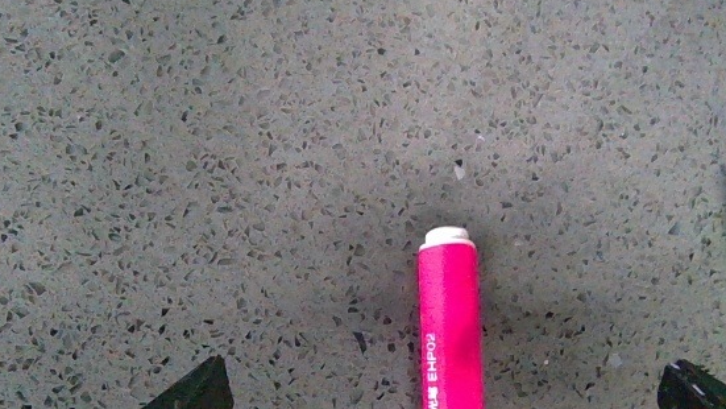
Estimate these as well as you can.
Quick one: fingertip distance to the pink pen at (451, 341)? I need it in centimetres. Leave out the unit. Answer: 2.8
